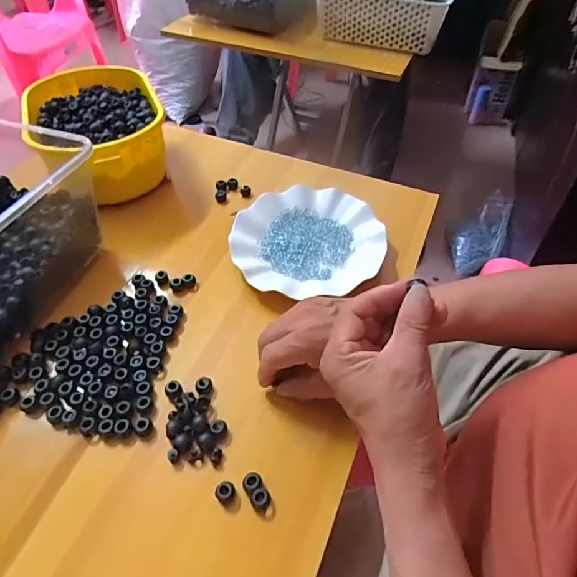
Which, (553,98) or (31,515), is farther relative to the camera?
(553,98)

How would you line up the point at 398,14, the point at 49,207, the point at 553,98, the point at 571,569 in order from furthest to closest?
1. the point at 553,98
2. the point at 398,14
3. the point at 49,207
4. the point at 571,569

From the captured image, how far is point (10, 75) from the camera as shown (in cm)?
147.6

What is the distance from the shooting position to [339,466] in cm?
39.9

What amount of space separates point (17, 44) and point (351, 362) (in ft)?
6.492

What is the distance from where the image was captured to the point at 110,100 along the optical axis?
601 mm

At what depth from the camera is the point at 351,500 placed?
0.481 meters

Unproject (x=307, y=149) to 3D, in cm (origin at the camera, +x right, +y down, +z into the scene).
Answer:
(8.5, -58.8, 180.1)

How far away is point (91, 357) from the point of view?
1.456ft

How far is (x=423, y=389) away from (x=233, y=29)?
1036 mm

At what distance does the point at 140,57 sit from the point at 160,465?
1.690 meters

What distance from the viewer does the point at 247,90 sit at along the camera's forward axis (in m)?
1.409

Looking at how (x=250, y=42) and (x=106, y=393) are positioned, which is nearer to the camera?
(x=106, y=393)

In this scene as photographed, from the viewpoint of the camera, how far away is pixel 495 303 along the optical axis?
1.340 ft

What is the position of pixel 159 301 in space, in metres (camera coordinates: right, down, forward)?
(-0.137, 0.011, 0.486)

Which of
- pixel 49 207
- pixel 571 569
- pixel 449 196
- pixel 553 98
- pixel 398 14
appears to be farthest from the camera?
pixel 449 196

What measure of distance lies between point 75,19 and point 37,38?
167mm

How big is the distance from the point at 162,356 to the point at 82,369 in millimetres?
72

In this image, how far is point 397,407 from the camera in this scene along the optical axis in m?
0.286

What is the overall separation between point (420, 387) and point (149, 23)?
1.666 meters

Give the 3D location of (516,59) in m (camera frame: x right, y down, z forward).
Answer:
(0.872, -0.875, 1.559)

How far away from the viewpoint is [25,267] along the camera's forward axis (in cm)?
44.5

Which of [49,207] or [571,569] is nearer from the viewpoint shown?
[571,569]
